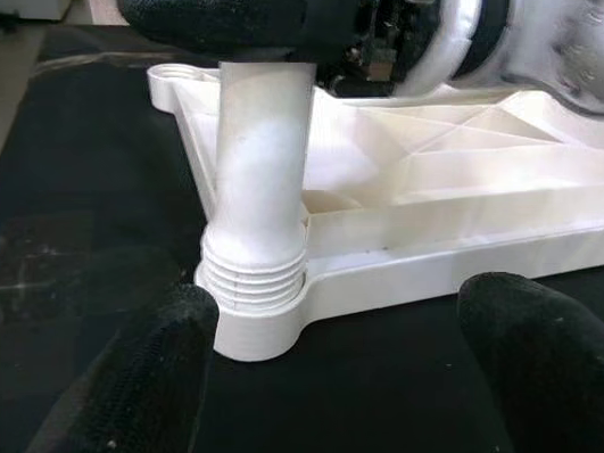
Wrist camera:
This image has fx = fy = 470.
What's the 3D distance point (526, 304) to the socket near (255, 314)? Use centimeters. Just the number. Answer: 15.6
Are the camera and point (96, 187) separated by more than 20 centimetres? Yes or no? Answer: yes
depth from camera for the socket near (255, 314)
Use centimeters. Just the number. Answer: 22.0
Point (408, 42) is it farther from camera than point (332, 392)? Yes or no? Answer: no
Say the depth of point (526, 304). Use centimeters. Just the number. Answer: 8.0
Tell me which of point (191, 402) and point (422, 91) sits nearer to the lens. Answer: point (191, 402)
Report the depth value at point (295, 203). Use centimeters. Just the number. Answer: 20.8
